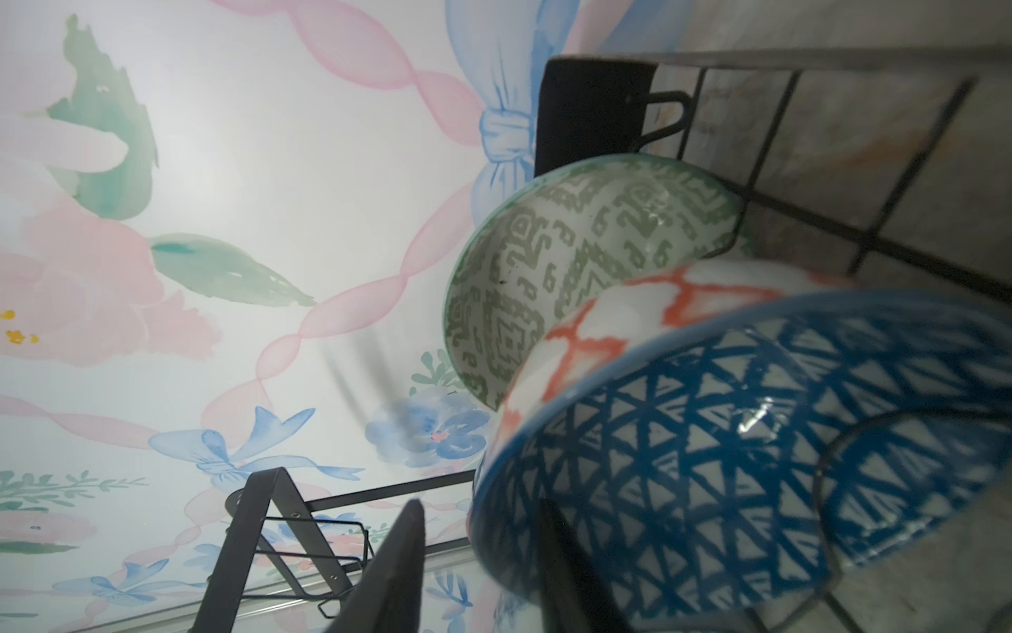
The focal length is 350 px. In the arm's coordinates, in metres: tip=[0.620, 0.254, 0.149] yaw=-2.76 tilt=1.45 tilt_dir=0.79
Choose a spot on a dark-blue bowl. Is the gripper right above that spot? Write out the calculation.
Dark-blue bowl: pixel (713, 465)
Going straight down, the gripper lands at: (828, 460)
Gap right in the image ≈ -0.009 m
Gap up in the image ≈ -0.026 m
Image right, in the arm's axes = (cos(yaw), sin(yaw)) = (cos(-2.76), sin(-2.76)) = (-0.928, -0.372)
Image up, in the arm's axes = (-sin(yaw), cos(yaw)) = (0.372, -0.928)
Move = gap right × image right + gap up × image up = -0.009 × (-0.928, -0.372) + (-0.026) × (0.372, -0.928) = (-0.001, 0.027) m
Target = tip + move = (0.620, 0.254) + (-0.001, 0.027) = (0.619, 0.281) m
Length of the move = √((-0.001)² + 0.027²) = 0.027 m
Lined up (within 0.02 m)? 0.027 ≥ 0.02, so no
